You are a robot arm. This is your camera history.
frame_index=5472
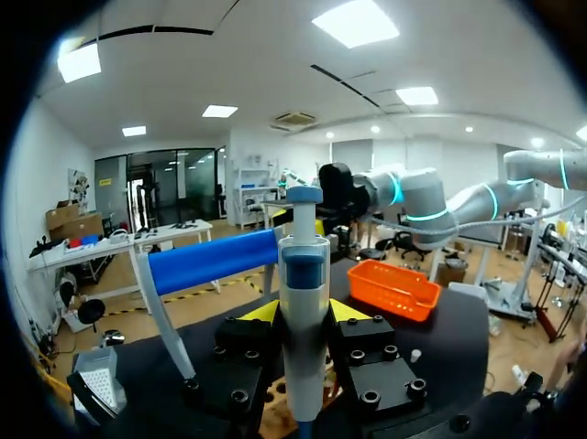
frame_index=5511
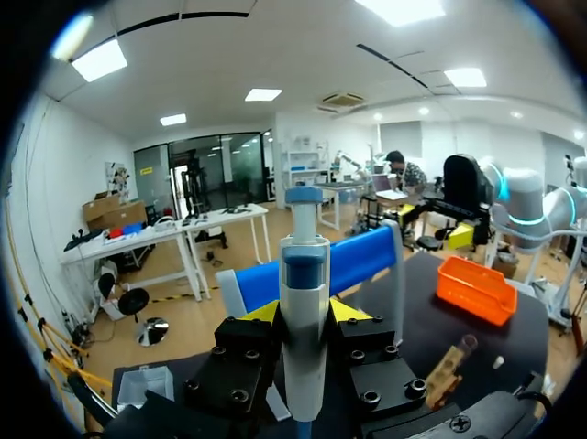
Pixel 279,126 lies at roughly 434 cm from the camera.
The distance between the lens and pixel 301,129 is 460 cm.
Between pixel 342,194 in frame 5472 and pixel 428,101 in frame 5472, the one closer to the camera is pixel 342,194 in frame 5472.
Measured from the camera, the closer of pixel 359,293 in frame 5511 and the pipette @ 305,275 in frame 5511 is the pipette @ 305,275 in frame 5511.
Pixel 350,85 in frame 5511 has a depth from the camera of 272 cm.
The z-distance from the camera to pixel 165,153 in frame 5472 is 422 cm.
